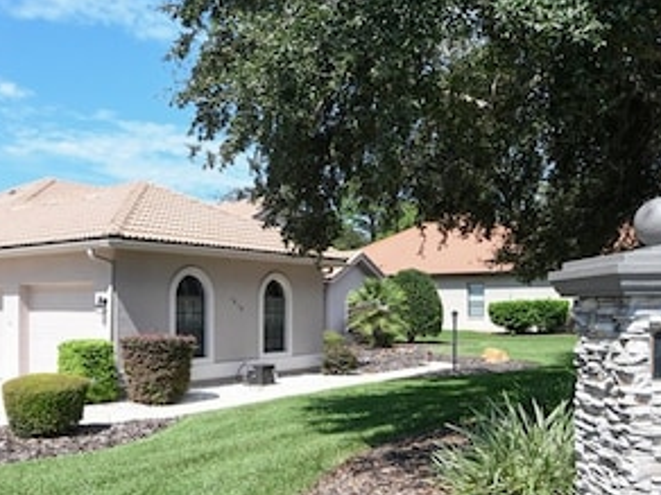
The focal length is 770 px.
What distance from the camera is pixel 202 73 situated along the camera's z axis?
8926 millimetres

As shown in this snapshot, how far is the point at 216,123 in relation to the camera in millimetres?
9215

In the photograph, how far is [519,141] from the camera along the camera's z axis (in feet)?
31.5

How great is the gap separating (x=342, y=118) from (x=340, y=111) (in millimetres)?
77

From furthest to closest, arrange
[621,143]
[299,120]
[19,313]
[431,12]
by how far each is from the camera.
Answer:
[19,313]
[621,143]
[299,120]
[431,12]

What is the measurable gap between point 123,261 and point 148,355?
7.05 ft

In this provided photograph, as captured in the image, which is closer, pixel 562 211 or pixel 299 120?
pixel 299 120

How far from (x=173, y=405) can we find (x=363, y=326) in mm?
12667

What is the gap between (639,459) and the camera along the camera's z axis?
4543 millimetres

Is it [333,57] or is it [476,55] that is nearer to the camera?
[333,57]

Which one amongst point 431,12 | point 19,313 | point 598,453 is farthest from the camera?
point 19,313

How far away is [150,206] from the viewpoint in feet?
58.0

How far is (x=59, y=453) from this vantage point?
954 centimetres

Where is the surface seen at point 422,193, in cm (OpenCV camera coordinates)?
(123, -73, 1052)

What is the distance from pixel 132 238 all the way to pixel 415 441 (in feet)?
25.4

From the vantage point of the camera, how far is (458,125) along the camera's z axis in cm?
898

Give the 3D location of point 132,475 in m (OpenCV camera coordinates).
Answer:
(-2.05, 2.36, 7.84)

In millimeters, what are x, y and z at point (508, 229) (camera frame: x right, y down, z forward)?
(2742, -272, 12090)

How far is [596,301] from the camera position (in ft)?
16.8

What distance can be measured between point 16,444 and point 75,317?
19.1 feet

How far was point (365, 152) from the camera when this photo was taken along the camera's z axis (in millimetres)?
9053

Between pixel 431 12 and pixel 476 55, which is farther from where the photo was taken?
pixel 476 55

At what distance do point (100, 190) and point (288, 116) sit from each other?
15.2m
